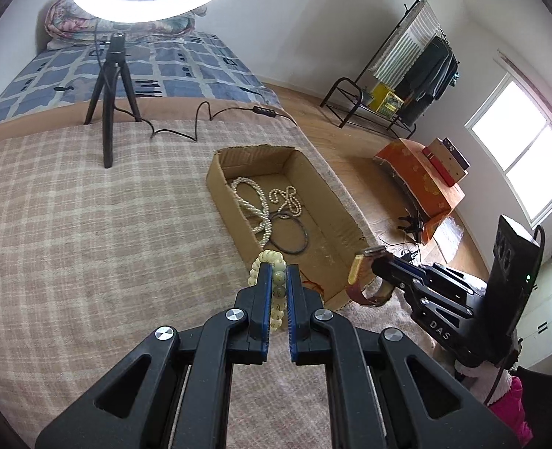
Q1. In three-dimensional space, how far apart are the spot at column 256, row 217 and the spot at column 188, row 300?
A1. My estimate is 16.0cm.

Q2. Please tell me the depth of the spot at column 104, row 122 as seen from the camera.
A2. I'd say 24.0cm.

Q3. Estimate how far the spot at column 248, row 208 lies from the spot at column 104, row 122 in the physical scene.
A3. Estimated: 26.5cm.

